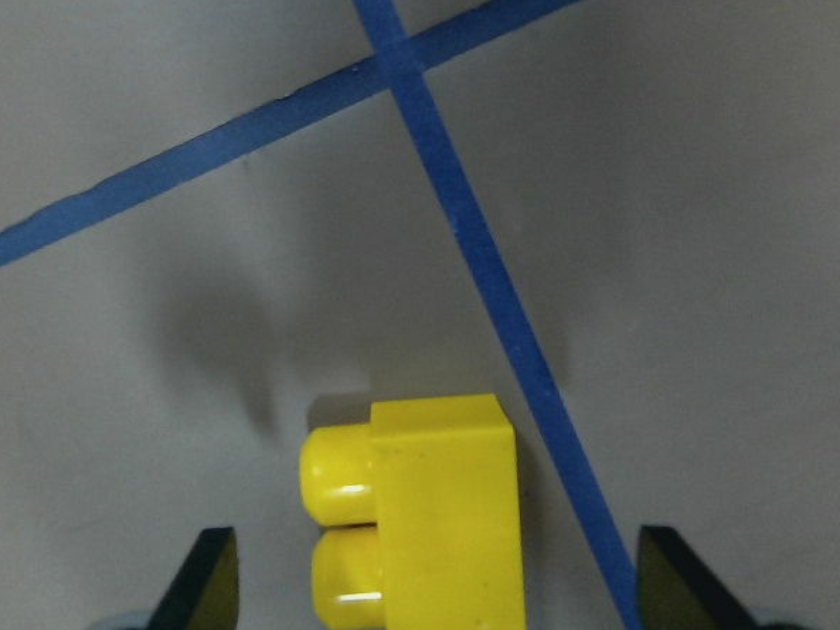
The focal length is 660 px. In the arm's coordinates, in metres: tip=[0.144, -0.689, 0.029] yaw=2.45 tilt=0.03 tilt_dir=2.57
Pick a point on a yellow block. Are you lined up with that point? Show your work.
Yellow block: at (429, 513)
Where the gripper would land: (437, 521)
Gap right in the image: about -0.002 m
Gap up in the image: about 0.002 m
Image right, in the arm's axes = (cos(yaw), sin(yaw)) = (cos(2.45), sin(2.45)) = (-0.770, 0.638)
Image up, in the arm's axes = (-sin(yaw), cos(yaw)) = (-0.638, -0.770)
Move = gap right * image right + gap up * image up = -0.002 * (-0.770, 0.638) + 0.002 * (-0.638, -0.770) = (0.000, -0.003) m
Goal = tip + move = (0.144, -0.689) + (0.000, -0.003) = (0.144, -0.692) m
Distance to move = sqrt(0.000^2 + (-0.003)^2) = 0.003 m
Lined up (within 0.02 m)? 0.003 < 0.02, so yes
